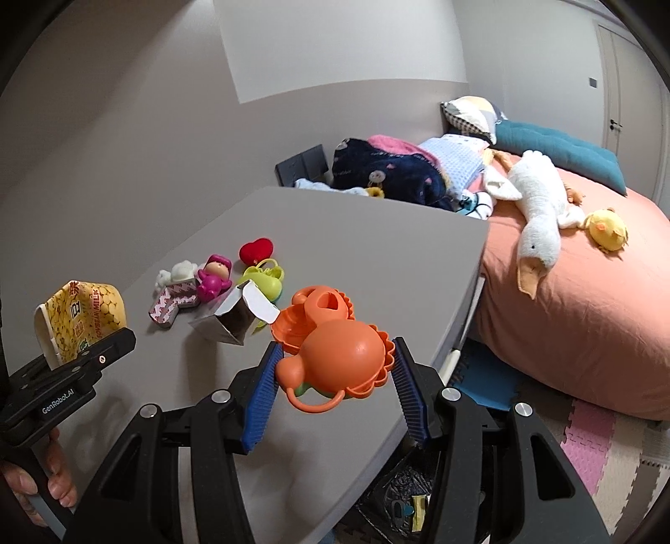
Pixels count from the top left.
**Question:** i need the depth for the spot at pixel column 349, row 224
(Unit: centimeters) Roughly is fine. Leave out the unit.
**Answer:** 37

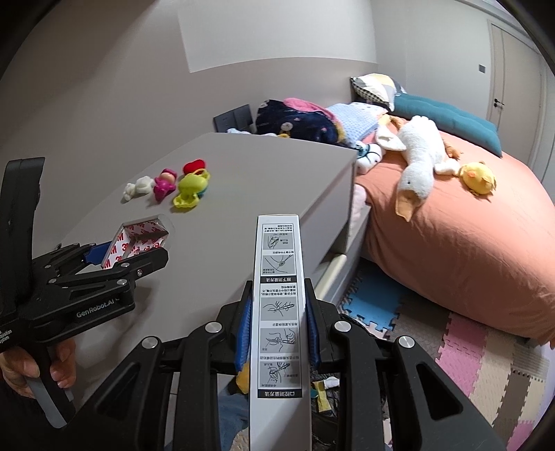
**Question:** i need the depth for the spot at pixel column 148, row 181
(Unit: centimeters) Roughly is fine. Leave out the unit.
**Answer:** 39

